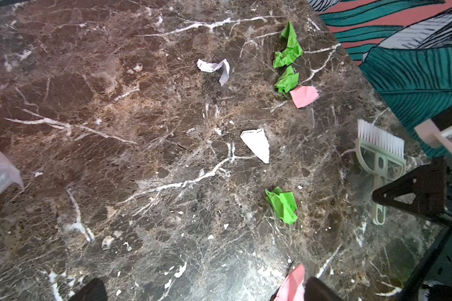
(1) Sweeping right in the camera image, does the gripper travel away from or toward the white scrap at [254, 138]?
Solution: toward
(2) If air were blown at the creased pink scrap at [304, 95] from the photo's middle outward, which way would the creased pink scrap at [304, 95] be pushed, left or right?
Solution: right
